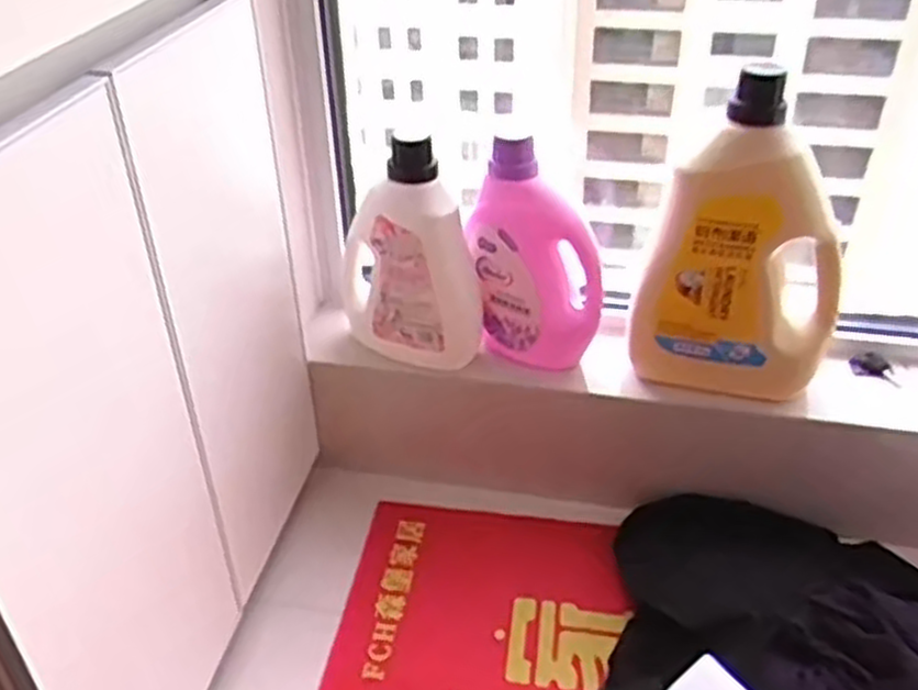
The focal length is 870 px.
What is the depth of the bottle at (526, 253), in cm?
106.2
